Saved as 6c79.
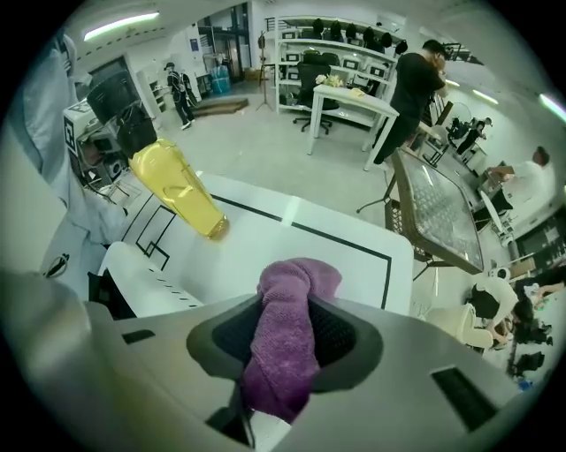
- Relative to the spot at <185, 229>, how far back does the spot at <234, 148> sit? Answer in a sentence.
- My estimate is 1.46m.
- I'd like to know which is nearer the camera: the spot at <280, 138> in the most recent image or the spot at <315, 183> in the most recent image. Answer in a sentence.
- The spot at <315, 183> in the most recent image sits closer.
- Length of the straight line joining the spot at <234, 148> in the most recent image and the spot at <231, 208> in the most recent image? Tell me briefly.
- Straight line: 1.92m.
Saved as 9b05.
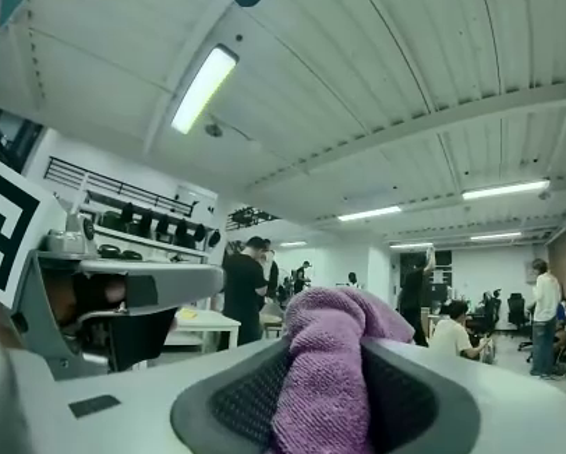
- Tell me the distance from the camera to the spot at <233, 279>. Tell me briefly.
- Looks like 1.98m.
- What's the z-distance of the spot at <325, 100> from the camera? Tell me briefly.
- Maybe 1.96m.
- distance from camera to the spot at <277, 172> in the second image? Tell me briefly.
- Around 3.52m.
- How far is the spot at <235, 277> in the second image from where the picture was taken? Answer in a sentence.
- It's roughly 1.97m from the lens.
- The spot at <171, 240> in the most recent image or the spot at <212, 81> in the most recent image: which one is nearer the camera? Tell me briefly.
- The spot at <212, 81> in the most recent image.
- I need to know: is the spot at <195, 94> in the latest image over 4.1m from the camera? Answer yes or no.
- No
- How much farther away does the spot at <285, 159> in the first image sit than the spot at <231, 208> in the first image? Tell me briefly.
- Roughly 1.31m farther from the camera.
